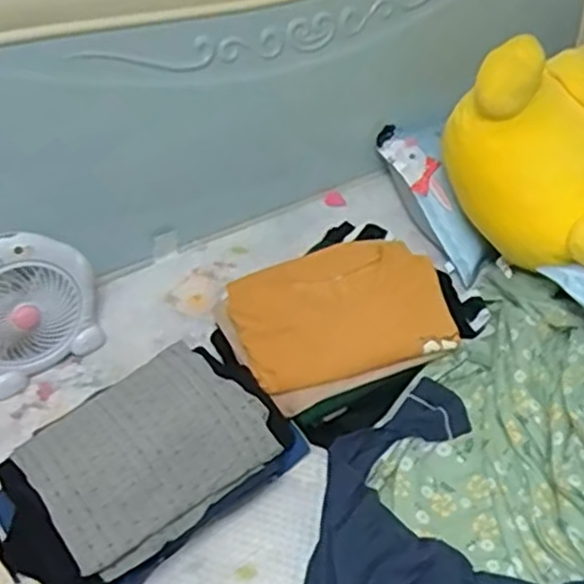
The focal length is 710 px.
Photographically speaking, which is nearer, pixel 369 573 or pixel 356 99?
pixel 369 573

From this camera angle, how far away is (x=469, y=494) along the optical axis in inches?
45.63

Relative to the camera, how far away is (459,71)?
1.620 metres

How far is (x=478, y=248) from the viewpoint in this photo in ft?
4.881

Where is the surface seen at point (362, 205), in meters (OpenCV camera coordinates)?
(0.162, -0.196, 1.615)

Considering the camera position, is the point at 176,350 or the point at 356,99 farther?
the point at 356,99

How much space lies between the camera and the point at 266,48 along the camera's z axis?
1.363 metres

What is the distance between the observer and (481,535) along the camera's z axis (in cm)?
111.1

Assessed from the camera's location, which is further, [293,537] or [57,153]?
[57,153]

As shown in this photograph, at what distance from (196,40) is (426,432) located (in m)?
0.794

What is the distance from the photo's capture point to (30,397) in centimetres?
130.0

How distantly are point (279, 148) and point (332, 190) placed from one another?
0.176m

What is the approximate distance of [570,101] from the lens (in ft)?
4.143

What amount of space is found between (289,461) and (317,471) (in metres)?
0.052

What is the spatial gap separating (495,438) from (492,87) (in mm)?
615

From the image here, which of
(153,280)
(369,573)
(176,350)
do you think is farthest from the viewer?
(153,280)

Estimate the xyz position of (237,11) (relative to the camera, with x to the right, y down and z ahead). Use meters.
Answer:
(-0.093, -0.490, 1.273)

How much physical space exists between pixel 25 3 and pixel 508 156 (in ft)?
2.726

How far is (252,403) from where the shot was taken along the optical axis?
43.16 inches

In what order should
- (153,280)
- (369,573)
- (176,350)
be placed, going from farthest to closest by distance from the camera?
(153,280) → (176,350) → (369,573)

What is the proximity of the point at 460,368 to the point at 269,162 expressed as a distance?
0.645 metres

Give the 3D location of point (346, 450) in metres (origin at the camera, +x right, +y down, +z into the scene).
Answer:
(0.095, 0.274, 1.218)

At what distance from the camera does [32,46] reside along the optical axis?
1.139 meters
